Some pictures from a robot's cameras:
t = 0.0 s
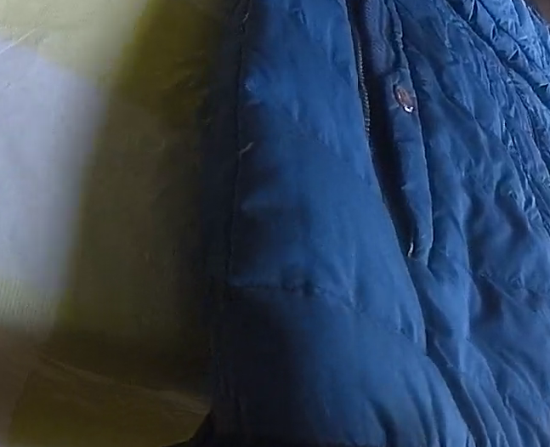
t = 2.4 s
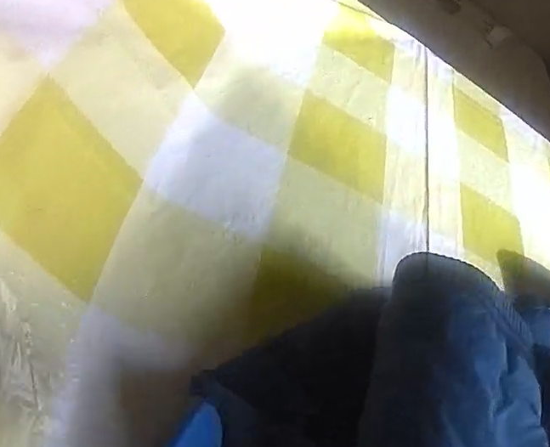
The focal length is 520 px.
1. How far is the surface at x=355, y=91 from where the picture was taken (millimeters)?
Roughly 315 millimetres from the viewpoint.
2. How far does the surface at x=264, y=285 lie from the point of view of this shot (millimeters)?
Estimated at 204 millimetres.
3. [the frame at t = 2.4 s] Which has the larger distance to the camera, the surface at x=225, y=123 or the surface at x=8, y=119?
The surface at x=225, y=123 sits farther back.
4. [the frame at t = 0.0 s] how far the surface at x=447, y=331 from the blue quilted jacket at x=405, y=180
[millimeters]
Somewhere around 54 millimetres.
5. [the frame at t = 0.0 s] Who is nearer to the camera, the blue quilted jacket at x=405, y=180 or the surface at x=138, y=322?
The nearer one is the surface at x=138, y=322.
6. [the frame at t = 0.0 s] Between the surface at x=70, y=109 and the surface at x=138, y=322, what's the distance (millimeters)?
Around 49 millimetres.
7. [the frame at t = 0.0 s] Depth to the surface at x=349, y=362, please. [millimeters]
Roughly 92 millimetres.
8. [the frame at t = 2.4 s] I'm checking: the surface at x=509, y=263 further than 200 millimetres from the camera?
yes
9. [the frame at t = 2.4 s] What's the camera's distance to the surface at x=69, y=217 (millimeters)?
About 155 millimetres.
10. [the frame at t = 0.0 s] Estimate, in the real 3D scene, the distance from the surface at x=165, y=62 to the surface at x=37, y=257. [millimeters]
The distance is about 68 millimetres.
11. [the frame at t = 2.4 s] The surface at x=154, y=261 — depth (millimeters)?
175 millimetres or so.
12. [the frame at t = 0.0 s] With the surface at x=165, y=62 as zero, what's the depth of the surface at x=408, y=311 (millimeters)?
About -20 millimetres.
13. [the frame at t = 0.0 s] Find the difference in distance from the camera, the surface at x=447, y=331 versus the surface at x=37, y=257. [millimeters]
Roughly 41 millimetres farther from the camera.
